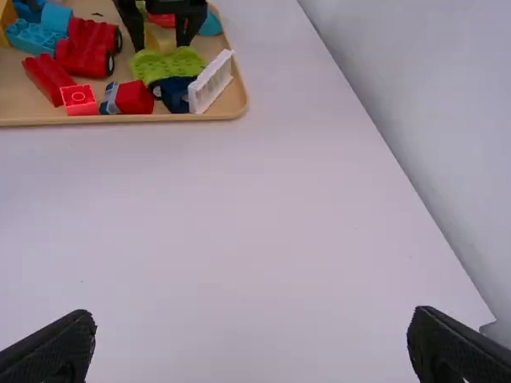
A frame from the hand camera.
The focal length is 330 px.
[request] Which side should I shove the yellow block at column 160, row 39 from, left or right, so it slides out of the frame across the closer side edge?
[reply] right
[request] Mirror this picture across its horizontal midline: is the yellow block at column 160, row 39 now left or right of centre?
[reply] left
